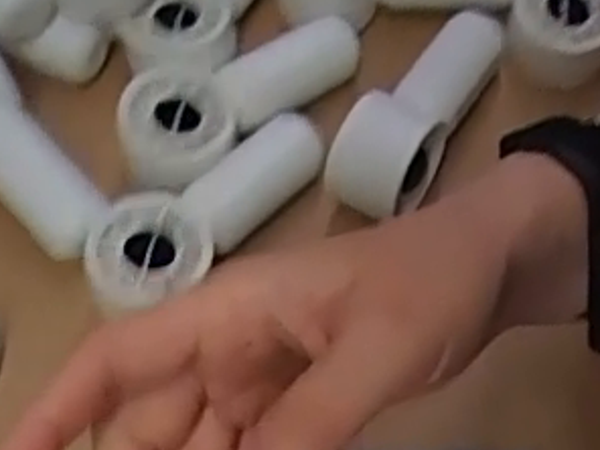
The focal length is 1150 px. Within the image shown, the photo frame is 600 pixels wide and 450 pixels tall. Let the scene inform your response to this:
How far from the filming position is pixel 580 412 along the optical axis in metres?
0.43

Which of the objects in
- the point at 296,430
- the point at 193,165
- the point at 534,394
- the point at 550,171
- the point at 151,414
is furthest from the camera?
the point at 193,165

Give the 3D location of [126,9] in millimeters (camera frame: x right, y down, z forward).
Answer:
(-74, -92, 506)

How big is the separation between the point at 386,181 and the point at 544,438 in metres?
0.12

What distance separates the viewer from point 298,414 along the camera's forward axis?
0.26 m

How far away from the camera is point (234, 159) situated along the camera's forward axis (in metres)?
0.47

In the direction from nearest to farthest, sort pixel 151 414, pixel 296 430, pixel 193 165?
pixel 296 430
pixel 151 414
pixel 193 165

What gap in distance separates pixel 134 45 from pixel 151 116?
0.107 feet

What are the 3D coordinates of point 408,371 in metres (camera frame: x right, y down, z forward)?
(0.026, 0.035, 0.272)

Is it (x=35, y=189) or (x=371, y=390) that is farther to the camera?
(x=35, y=189)

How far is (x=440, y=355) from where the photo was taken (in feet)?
0.91

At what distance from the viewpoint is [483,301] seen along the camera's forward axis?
28.8 centimetres

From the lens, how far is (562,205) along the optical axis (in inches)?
12.95

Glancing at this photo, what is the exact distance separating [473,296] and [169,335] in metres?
0.07

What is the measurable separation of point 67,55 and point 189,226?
110mm

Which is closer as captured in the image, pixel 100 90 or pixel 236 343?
pixel 236 343

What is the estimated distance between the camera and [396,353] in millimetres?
271

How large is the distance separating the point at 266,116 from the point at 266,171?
32 mm

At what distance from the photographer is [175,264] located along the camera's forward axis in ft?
1.46

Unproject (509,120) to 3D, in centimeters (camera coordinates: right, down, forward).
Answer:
(9.2, -4.6, 50.2)

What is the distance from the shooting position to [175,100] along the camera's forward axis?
480 millimetres

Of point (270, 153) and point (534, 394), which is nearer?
point (534, 394)

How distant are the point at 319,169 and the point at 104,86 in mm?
109
